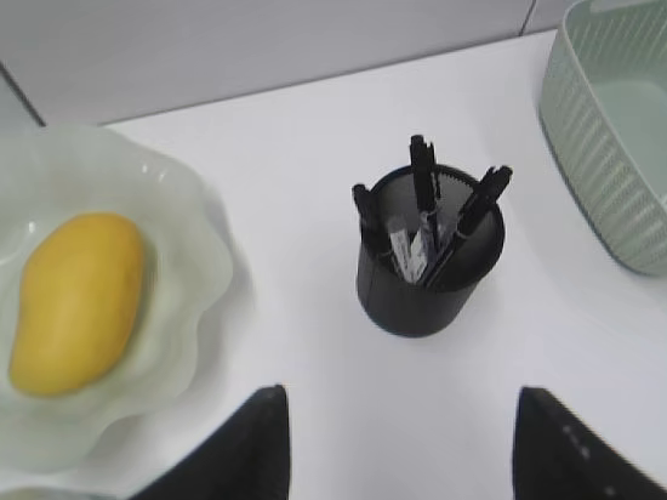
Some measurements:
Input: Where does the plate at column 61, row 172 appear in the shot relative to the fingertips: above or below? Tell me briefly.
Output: In the shot, the plate at column 61, row 172 is above the fingertips.
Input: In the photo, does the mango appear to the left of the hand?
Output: yes
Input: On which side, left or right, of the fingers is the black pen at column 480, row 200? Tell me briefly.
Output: The answer is right.
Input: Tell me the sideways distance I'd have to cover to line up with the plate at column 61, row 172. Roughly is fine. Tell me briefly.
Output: My estimate is 21 cm left.
